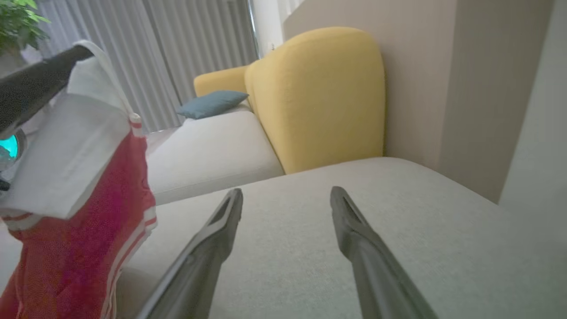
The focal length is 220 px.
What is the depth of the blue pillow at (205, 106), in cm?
176.7
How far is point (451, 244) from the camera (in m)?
0.273
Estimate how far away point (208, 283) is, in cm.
6.9
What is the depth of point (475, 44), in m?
0.397
